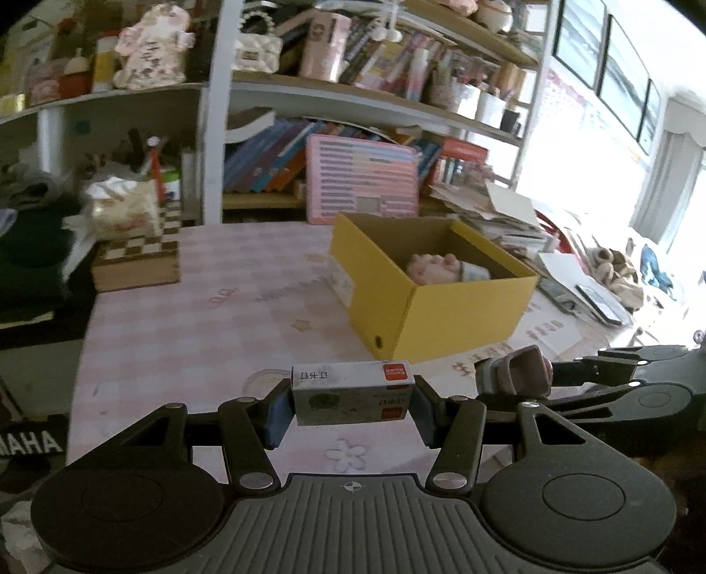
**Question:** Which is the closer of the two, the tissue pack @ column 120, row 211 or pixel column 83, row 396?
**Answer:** It's pixel column 83, row 396.

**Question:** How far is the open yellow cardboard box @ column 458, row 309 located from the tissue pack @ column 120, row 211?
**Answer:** Around 0.515 meters, point to point.

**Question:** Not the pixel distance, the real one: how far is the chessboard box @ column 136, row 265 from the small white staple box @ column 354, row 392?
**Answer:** Best guess: 0.443 meters.

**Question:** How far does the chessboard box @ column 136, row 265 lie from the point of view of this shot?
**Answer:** The chessboard box @ column 136, row 265 sits about 0.408 meters away.

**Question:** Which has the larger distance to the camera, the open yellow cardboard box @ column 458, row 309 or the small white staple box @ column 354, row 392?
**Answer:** the open yellow cardboard box

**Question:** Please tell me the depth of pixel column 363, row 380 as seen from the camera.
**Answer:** I'd estimate 0.121 meters.

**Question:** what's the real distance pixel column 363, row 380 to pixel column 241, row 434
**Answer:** roughly 0.055 meters

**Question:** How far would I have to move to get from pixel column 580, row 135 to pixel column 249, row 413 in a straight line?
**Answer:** Approximately 2.209 meters.

